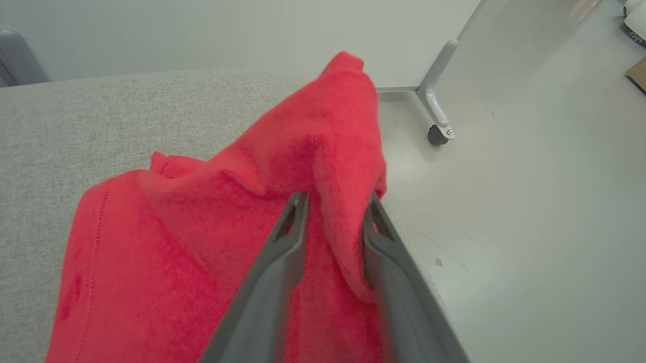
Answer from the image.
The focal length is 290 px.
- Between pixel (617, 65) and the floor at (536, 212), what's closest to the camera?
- the floor at (536, 212)
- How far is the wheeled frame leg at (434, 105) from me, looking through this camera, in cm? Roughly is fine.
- around 90 cm
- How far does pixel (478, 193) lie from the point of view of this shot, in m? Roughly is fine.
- around 0.86 m
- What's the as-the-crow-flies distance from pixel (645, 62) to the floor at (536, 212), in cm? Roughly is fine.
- around 128 cm
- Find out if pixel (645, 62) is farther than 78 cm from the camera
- yep
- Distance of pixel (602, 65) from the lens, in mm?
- around 1492 mm
